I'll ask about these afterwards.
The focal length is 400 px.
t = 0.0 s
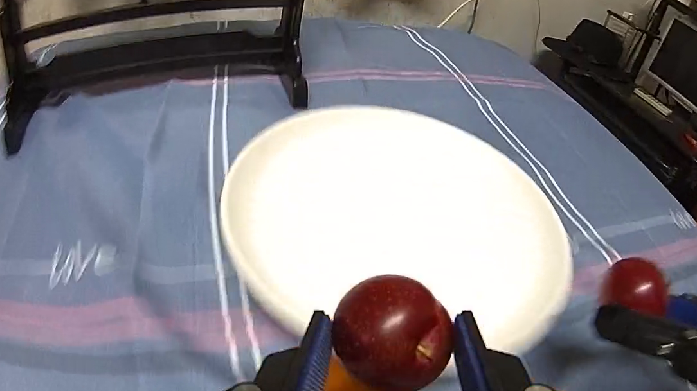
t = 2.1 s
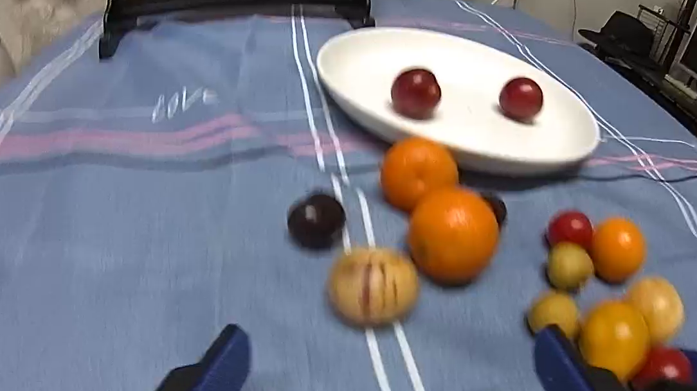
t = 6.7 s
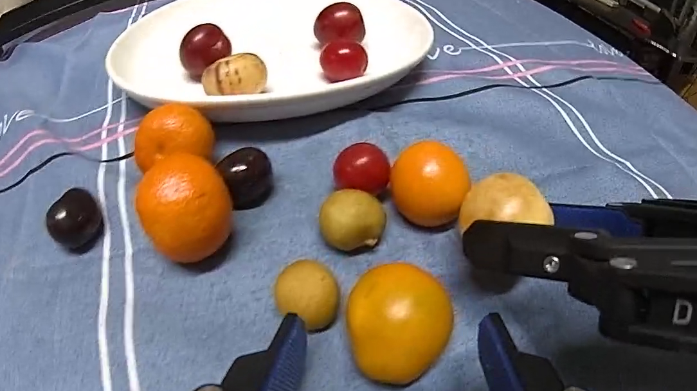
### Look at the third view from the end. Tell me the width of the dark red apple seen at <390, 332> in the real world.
3.9 cm

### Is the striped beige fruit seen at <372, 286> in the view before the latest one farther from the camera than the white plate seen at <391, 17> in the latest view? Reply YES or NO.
NO

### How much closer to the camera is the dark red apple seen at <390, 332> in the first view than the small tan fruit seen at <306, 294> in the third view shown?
2.4 cm

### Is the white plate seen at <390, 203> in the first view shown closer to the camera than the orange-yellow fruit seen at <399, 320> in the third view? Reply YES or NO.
NO

